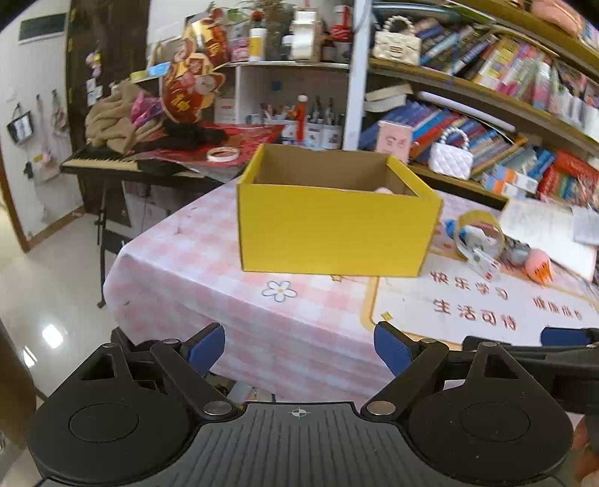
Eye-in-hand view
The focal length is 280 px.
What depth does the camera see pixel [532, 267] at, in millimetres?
369 millimetres
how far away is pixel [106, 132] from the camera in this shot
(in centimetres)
82.2 centimetres
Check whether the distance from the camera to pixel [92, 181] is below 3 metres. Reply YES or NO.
YES
